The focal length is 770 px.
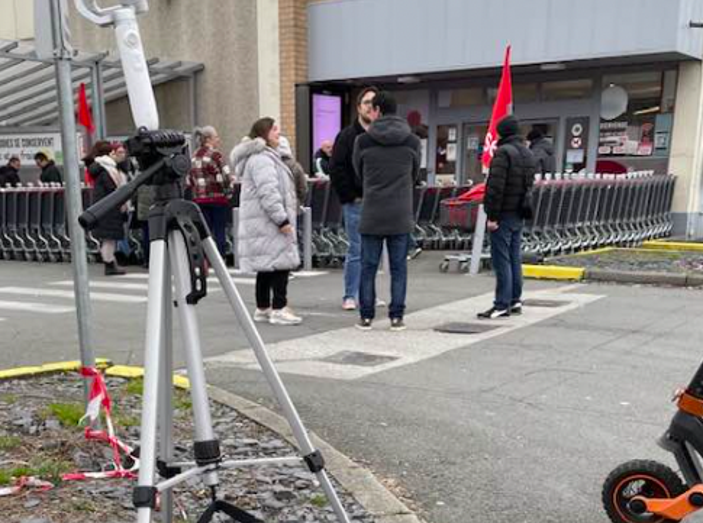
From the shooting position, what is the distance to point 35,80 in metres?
16.5

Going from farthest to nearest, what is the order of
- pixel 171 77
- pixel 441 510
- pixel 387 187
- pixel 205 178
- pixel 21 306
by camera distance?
1. pixel 171 77
2. pixel 205 178
3. pixel 21 306
4. pixel 387 187
5. pixel 441 510

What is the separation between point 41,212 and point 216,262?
486 inches

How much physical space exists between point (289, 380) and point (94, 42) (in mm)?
16744

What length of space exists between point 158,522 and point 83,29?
19.5 meters

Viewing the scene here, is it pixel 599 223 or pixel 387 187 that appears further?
pixel 599 223

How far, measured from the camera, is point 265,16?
1741 cm

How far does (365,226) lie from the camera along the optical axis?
22.6 ft

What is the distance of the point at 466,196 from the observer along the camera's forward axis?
10.8 m

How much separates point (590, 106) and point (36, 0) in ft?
47.6

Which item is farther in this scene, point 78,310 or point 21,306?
point 21,306

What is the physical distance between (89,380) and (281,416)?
119cm

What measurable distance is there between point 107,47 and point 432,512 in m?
18.6

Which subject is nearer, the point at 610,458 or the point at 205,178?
the point at 610,458

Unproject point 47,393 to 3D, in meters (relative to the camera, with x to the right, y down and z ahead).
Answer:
(-1.92, 0.83, 4.78)

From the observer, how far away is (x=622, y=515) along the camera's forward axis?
3270mm

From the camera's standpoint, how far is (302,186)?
30.0 ft

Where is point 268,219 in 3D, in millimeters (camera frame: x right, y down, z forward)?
(-764, -389, 7086)

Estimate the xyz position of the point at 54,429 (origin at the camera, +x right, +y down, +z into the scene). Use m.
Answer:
(-1.58, 0.89, 4.02)

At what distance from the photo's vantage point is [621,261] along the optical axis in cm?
1110

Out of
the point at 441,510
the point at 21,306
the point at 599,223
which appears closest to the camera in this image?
the point at 441,510

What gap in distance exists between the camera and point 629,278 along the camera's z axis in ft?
32.8

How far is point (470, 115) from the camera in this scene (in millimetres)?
17675
